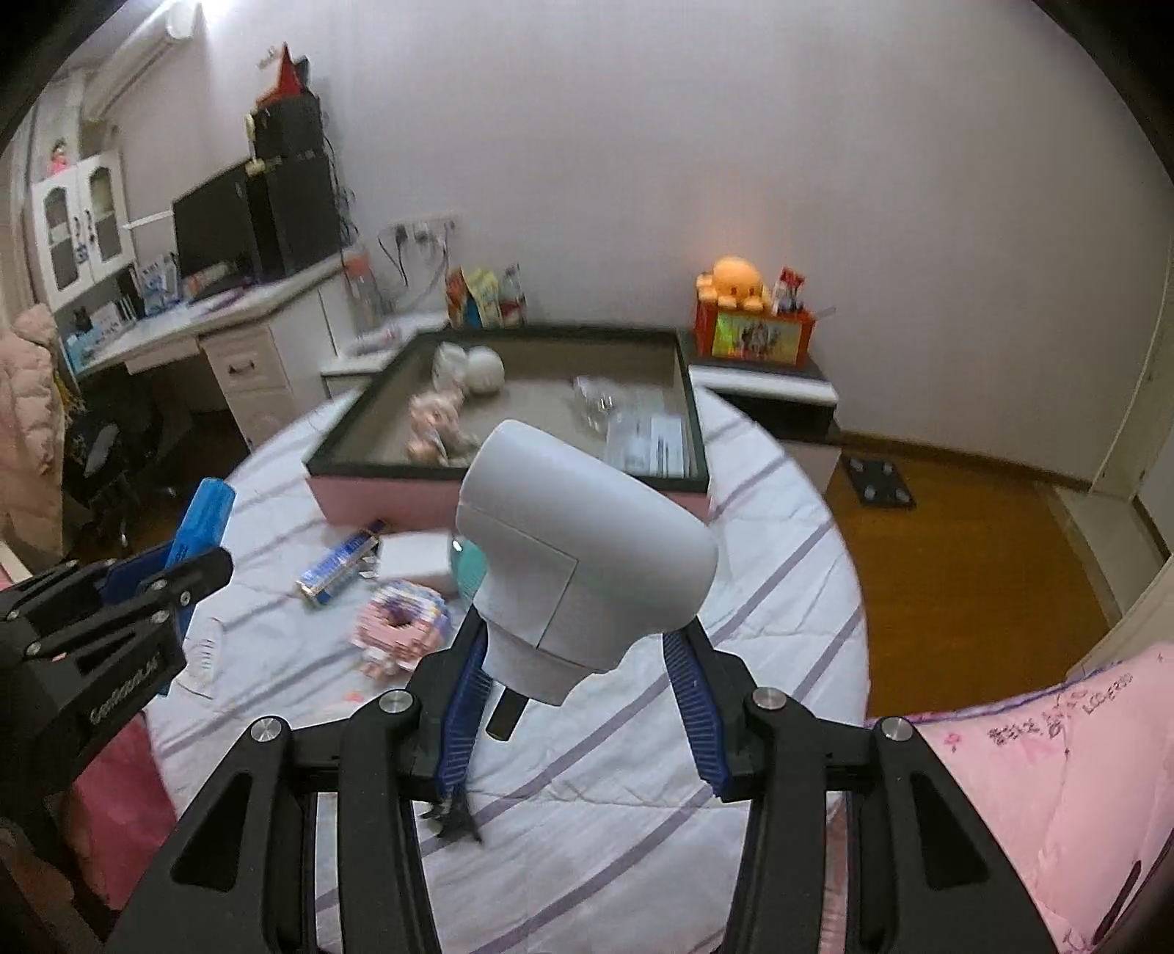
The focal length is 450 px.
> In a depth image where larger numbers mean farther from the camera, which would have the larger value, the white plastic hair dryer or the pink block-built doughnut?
the pink block-built doughnut
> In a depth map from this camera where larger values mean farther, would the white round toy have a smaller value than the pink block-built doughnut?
no
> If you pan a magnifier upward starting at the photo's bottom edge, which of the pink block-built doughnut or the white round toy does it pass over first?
the pink block-built doughnut
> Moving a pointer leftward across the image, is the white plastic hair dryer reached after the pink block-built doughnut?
no
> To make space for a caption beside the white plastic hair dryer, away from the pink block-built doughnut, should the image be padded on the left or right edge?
right
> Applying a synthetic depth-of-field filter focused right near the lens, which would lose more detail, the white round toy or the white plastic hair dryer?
the white round toy
